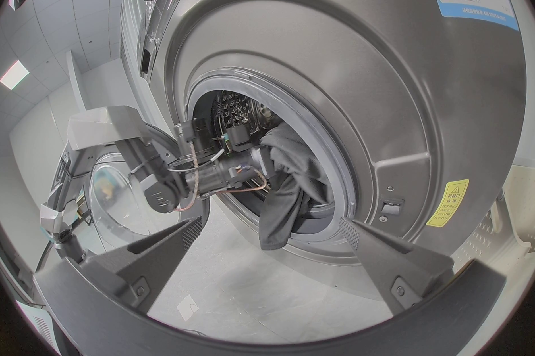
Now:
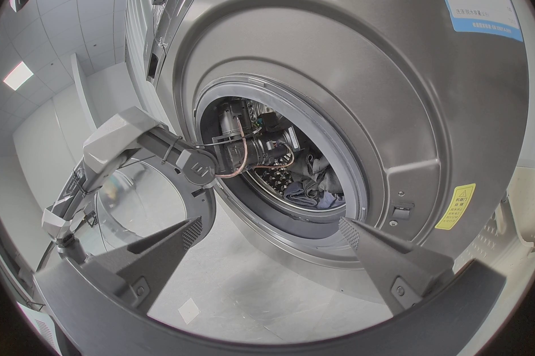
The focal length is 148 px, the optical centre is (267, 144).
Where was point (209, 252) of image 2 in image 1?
[205, 248]
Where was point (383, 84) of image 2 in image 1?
[368, 74]
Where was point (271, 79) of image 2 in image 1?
[259, 73]
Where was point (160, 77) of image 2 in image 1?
[153, 72]
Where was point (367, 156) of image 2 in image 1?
[354, 149]
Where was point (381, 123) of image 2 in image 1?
[367, 115]
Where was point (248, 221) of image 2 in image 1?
[241, 216]
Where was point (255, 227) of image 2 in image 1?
[249, 222]
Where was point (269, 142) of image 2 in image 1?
moved
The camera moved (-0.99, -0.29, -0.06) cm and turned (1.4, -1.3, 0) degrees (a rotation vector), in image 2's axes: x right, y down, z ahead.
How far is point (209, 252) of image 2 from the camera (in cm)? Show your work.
In image 1: (205, 248)
Lens distortion: too large to triangulate
Estimated depth ≈ 61.8 cm
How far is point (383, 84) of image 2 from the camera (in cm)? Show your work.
In image 1: (368, 74)
Lens distortion: too large to triangulate
Estimated depth ≈ 7.0 cm
